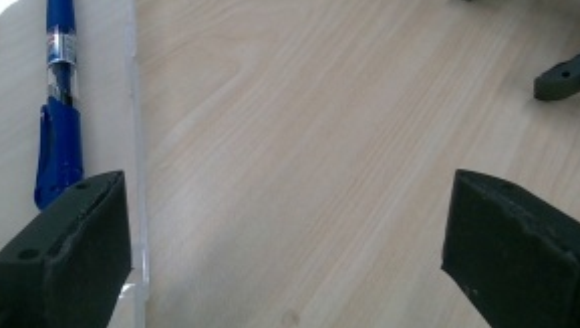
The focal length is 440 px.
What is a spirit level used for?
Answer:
A spirit level is used to check whether a surface is perfectly horizontal or vertical.
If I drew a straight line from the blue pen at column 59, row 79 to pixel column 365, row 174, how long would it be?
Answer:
approx. 12.8 centimetres
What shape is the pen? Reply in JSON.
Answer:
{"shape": "long and thin"}
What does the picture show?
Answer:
It shows a close view of a pale wood-grain surface between two dark gripper fingers, with a blue pen on the left.
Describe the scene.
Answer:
A light wood-grain surface fills most of the view, with a blue pen lying on the left beside the edge of a clear, see-through item. Two dark gripper fingers reach in from the lower corners. Part of another dark object shows at the right edge.
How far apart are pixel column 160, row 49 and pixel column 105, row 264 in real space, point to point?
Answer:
approx. 13.8 centimetres
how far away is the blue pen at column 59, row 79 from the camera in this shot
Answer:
approx. 16.0 centimetres
